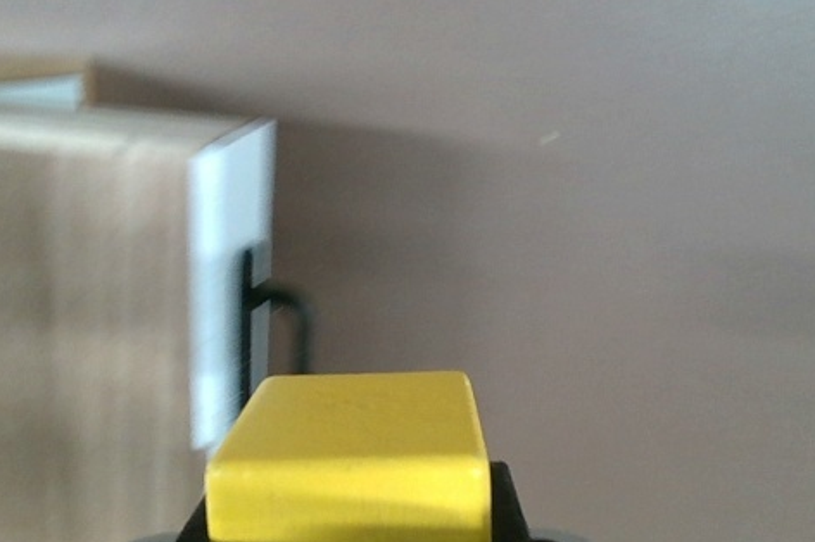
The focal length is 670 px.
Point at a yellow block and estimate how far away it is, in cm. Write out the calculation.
Position in the image: (347, 480)
Edge pixels: (208, 516), (489, 516)
Span in the image = 489 - 208 = 281 px
Real span ~ 4.9 cm
Distance from the camera = focal length * real span / span in the image = 670 * 4.9 / 281 = 11.7 cm
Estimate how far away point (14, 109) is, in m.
0.380
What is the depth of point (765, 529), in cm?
49.6
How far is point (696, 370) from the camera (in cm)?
46.5
